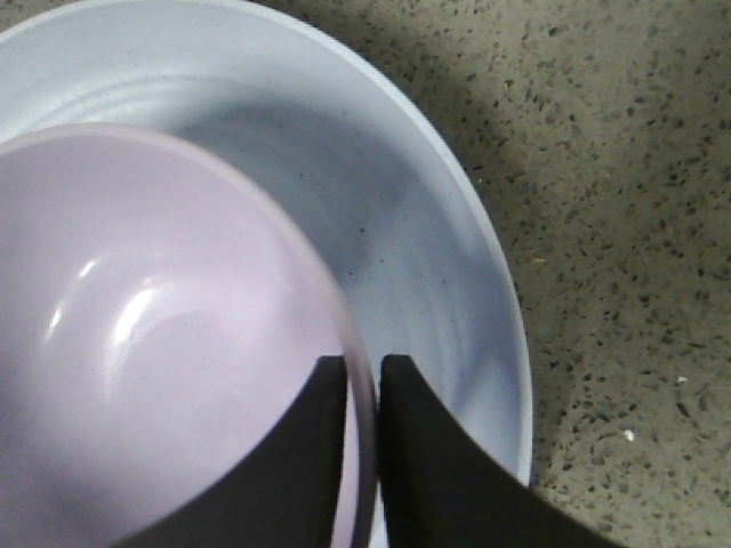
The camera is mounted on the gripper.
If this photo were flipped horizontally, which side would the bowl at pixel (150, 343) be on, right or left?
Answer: right
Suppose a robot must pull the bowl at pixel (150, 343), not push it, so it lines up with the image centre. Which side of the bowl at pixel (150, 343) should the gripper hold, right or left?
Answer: right
